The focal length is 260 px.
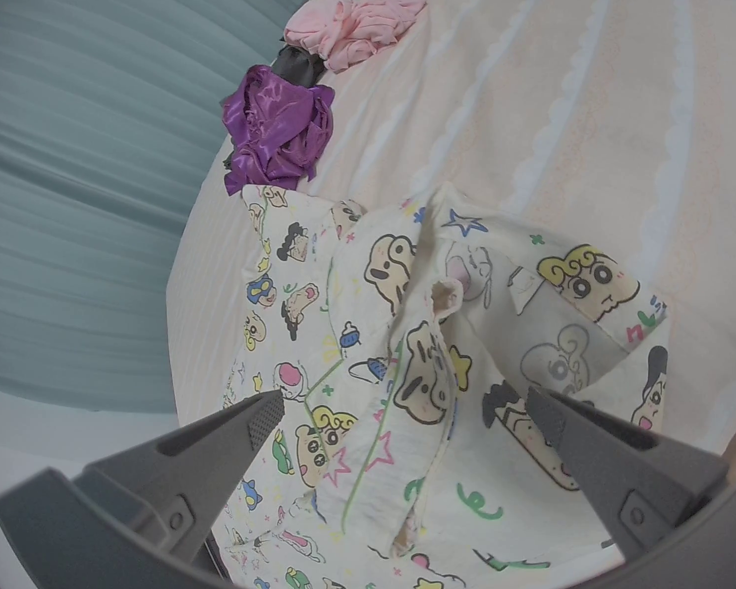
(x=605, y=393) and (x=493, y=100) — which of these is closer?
(x=605, y=393)

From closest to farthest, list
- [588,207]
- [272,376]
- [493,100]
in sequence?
[588,207] → [493,100] → [272,376]

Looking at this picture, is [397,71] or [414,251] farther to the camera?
[397,71]

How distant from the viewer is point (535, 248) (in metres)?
0.12

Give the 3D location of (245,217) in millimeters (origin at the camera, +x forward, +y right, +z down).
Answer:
(440, -227, -135)

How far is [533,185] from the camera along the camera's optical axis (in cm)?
12.3

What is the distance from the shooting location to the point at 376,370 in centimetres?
16.3

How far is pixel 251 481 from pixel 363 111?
18.39 inches

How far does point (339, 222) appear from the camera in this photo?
192mm

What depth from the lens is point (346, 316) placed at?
0.592 ft

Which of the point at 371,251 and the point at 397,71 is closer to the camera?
the point at 371,251

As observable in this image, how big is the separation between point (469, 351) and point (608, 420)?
85mm

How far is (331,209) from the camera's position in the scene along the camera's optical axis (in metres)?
0.20

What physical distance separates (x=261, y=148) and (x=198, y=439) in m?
0.34

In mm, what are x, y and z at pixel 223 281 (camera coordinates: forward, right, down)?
(454, -271, -19)

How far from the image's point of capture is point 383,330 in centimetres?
15.8

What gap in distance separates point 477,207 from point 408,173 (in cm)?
8.7

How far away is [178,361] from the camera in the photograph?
26.72 inches

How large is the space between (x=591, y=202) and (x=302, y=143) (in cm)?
31.6

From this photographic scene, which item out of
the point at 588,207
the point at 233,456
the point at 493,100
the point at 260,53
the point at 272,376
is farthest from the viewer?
the point at 260,53

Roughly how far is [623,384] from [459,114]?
0.677ft

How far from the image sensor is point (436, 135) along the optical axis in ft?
0.58

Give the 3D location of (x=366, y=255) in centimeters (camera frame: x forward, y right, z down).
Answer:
(16.1, -0.1, -2.5)
